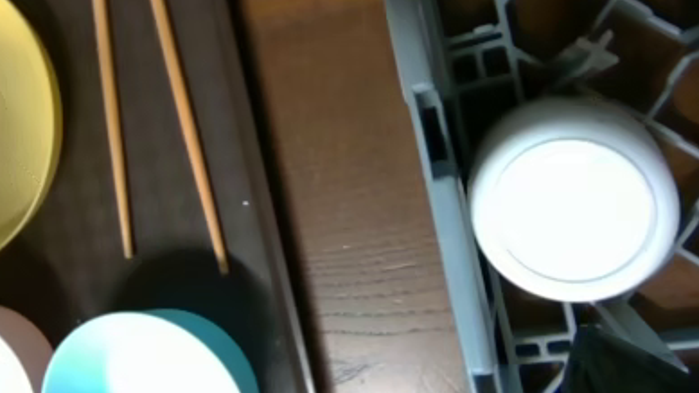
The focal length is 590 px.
Question: how far is the surface at <270, 390> from the grey dishwasher rack at <451, 207> in real life
(Unit: cm)
Answer: 17.6cm

Question: distance from camera to the surface at <629, 157>? (Unit: cm)
Answer: 17.8cm

Question: I'd like to know the distance between the surface at <624, 313> and the surface at <117, 377>. (Unit: cm)
Answer: 26.5cm

